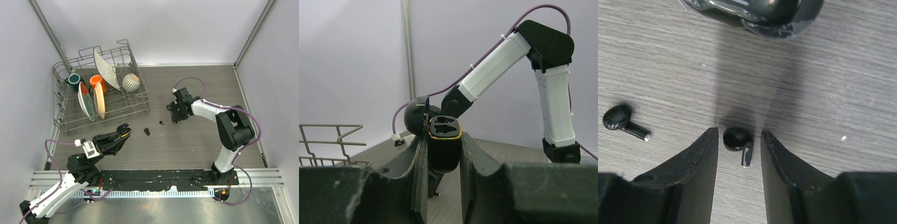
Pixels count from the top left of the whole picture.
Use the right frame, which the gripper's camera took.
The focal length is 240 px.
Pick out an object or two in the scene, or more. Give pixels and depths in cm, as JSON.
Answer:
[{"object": "wood-grain table", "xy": [864, 84], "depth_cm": 12.8}]

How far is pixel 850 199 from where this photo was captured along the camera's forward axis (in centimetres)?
3.5

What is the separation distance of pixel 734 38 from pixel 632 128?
3.72 inches

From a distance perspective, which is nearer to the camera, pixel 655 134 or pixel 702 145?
pixel 702 145

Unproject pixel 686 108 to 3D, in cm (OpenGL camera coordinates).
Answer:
(-3.9, 0.2, -15.2)

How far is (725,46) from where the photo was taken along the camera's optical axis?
0.13 metres

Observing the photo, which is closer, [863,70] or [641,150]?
[863,70]

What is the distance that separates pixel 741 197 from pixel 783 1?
0.462ft

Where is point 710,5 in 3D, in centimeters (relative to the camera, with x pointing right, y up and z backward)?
(-1.6, 4.5, -10.0)

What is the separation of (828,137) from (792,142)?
0.02m

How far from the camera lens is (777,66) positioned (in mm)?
131

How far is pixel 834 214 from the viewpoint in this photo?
0.04 m

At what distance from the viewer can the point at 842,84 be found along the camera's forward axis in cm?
13.0

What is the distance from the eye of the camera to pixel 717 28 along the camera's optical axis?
0.415 feet

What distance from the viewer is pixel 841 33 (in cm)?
11.9

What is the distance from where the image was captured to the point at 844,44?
0.12 m

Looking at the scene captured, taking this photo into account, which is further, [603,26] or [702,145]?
[603,26]

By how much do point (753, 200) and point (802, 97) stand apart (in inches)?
3.60
